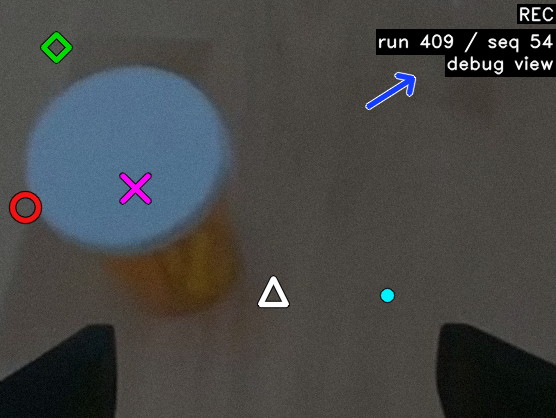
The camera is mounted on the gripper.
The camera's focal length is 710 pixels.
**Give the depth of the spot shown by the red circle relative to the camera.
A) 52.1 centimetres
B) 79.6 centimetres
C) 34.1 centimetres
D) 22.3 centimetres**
D

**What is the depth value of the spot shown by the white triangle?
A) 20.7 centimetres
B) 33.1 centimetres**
A

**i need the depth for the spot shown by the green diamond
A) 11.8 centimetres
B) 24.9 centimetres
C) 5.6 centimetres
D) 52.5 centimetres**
B

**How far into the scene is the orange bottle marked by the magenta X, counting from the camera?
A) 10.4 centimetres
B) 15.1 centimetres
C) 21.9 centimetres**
B

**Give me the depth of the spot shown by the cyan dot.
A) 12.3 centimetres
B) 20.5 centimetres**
B

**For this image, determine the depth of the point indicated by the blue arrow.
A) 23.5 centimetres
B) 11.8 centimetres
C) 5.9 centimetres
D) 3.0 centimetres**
A

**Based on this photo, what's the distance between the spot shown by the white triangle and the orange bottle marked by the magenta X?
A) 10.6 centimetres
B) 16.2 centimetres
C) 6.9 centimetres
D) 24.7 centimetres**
C

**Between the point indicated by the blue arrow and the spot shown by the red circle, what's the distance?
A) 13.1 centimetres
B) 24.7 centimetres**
A

